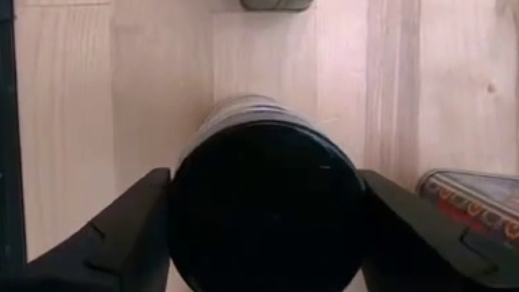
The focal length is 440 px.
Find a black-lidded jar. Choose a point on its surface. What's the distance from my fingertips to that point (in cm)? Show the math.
Where the fingertips would meet: at (266, 185), depth ≈ 10.9 cm
Black-lidded jar: at (265, 220), depth ≈ 9.0 cm
Ahead = object depth - fingertip depth = 9.0 - 10.9 = -1.9 cm
Right of the fingertips ≈ -0.2 cm
Down from the fingertips ≈ 0.4 cm
Straight-line distance = √(ahead² + right² + down²) = √((-1.9)² + (-0.2)² + 0.4²) = 2.0 cm
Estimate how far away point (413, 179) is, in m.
0.202
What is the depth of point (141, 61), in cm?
20.1
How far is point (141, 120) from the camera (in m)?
0.203
